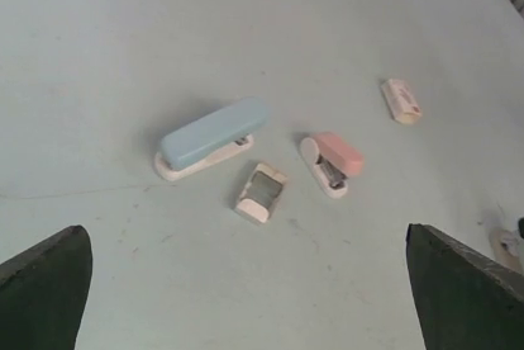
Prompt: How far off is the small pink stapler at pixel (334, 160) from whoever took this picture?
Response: 521 mm

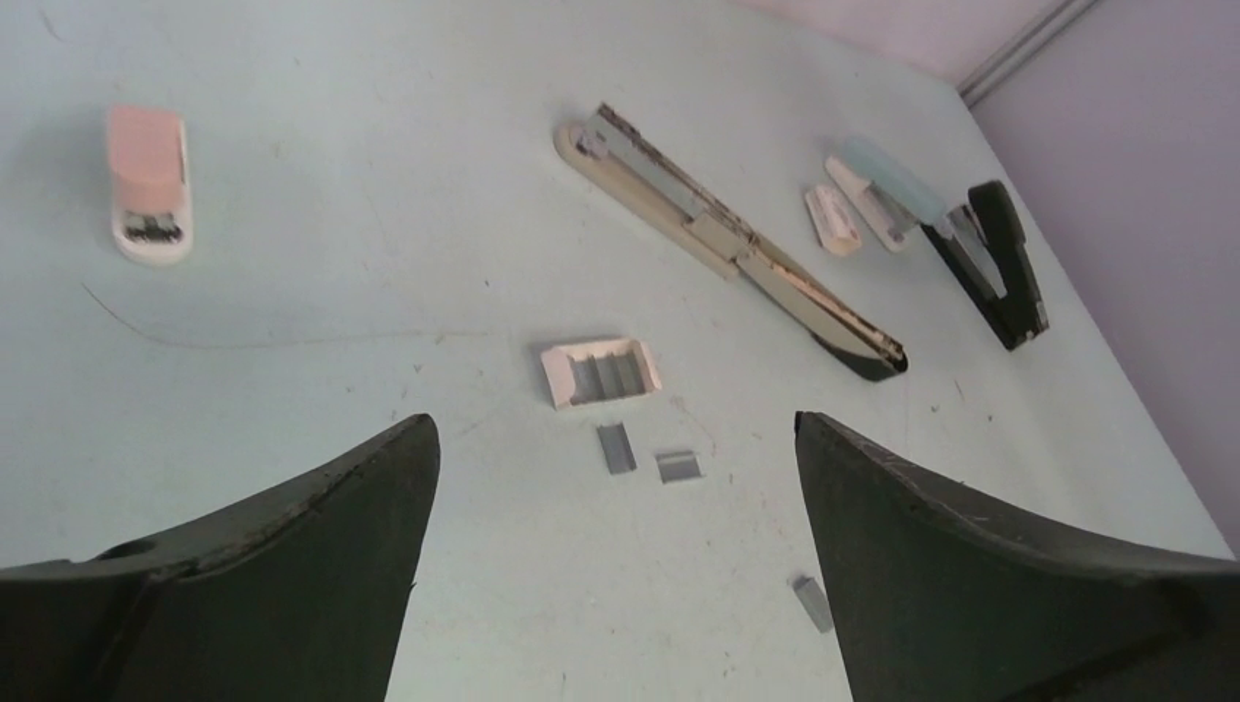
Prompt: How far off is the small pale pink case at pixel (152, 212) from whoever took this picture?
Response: 243 mm

